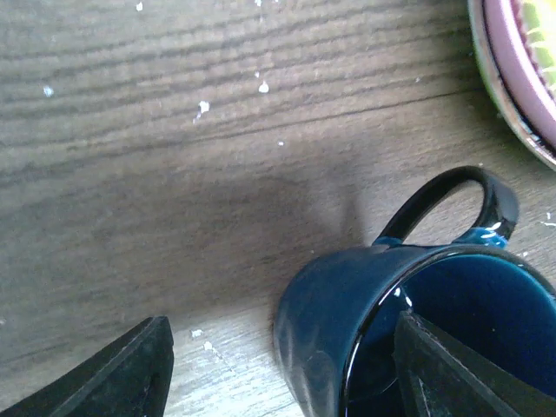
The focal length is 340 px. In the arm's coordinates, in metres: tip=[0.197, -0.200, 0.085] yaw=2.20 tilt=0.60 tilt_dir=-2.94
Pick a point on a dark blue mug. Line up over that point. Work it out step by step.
Dark blue mug: at (347, 304)
Going straight down, the gripper lands at: (241, 298)
Gap right in the picture ≈ 0.022 m
Gap up in the picture ≈ 0.008 m
Picture right, in the arm's axes = (cos(yaw), sin(yaw)) = (cos(2.20), sin(2.20)) = (-0.589, 0.808)
Picture up, in the arm's axes = (-sin(yaw), cos(yaw)) = (-0.808, -0.589)
Move = gap right * picture right + gap up * picture up = 0.022 * (-0.589, 0.808) + 0.008 * (-0.808, -0.589) = (-0.019, 0.013) m
Goal = tip + move = (0.197, -0.200) + (-0.019, 0.013) = (0.178, -0.187) m
Distance to move = sqrt((-0.019)^2 + 0.013^2) = 0.023 m
Lined up already (within 0.02 m)? 0.023 >= 0.02, so no
